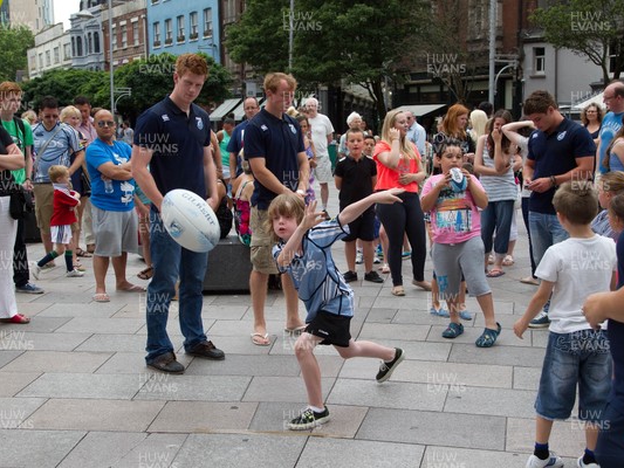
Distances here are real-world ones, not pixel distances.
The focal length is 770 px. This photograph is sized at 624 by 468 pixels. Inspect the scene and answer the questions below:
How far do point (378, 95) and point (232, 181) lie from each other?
28138mm

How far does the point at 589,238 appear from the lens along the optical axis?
4048 mm

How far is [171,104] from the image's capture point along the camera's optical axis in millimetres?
5406

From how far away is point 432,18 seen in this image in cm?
3554

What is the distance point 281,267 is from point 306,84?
3332cm

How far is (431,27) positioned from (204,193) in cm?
3132

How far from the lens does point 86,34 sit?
243 ft

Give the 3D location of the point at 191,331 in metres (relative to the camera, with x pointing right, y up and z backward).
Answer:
(-0.91, -0.74, -5.82)

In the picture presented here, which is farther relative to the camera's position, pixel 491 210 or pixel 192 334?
pixel 491 210

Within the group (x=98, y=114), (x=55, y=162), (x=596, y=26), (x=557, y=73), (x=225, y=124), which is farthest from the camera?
(x=557, y=73)

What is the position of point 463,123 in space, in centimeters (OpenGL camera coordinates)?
(164, 120, -838)

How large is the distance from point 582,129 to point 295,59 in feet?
102

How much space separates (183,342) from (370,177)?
3429mm

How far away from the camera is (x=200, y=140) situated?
219 inches

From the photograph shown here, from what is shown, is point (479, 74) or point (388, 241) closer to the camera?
point (388, 241)

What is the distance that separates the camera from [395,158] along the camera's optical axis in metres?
7.66

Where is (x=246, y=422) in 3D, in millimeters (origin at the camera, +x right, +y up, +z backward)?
(-385, -1111, -4523)

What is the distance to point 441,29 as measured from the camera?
113ft

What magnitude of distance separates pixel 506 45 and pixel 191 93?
3478 cm

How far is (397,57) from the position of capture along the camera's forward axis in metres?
35.9

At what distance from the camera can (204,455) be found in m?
4.05

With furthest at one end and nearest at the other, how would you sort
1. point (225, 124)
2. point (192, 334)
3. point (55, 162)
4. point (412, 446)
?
point (225, 124) → point (55, 162) → point (192, 334) → point (412, 446)

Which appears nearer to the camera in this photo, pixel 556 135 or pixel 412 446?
pixel 412 446
